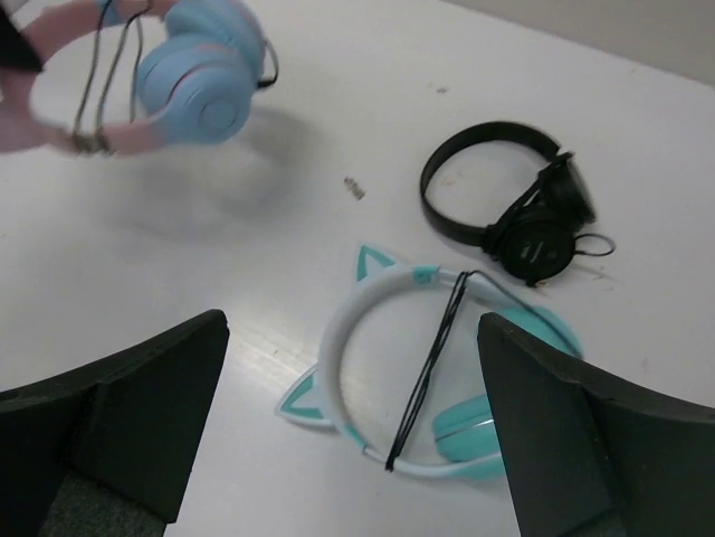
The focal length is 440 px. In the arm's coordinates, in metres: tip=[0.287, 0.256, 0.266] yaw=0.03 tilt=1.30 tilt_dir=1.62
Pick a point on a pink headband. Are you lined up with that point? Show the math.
Pink headband: at (63, 22)
Where the gripper would land if it went straight down: (378, 407)
Error right in the image: about -0.269 m
Error up in the image: about 0.301 m
Image right, in the arm's axes = (cos(yaw), sin(yaw)) = (cos(0.03), sin(0.03)) = (1.000, 0.030)
Image up, in the arm's axes = (-sin(yaw), cos(yaw)) = (-0.030, 1.000)
Move = error right * image right + error up * image up = -0.269 * (1.000, 0.030) + 0.301 * (-0.030, 1.000) = (-0.278, 0.293) m
New position = tip + move = (0.287, 0.256) + (-0.278, 0.293) = (0.009, 0.549) m
Distance to move = sqrt((-0.278)^2 + 0.293^2) = 0.404 m
Lined up (within 0.02 m)? 0.404 >= 0.02, so no
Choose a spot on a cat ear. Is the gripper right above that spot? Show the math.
Cat ear: at (298, 405)
Where the gripper would land if it went straight down: (378, 407)
Error right in the image: about -0.064 m
Error up in the image: about -0.002 m
Image right, in the arm's axes = (cos(yaw), sin(yaw)) = (cos(0.03), sin(0.03)) = (1.000, 0.030)
Image up, in the arm's axes = (-sin(yaw), cos(yaw)) = (-0.030, 1.000)
Move = error right * image right + error up * image up = -0.064 * (1.000, 0.030) + (-0.002) * (-0.030, 1.000) = (-0.064, -0.004) m
New position = tip + move = (0.287, 0.256) + (-0.064, -0.004) = (0.223, 0.252) m
Distance to move = sqrt((-0.064)^2 + (-0.004)^2) = 0.064 m
Lined up (within 0.02 m)? 0.064 >= 0.02, so no
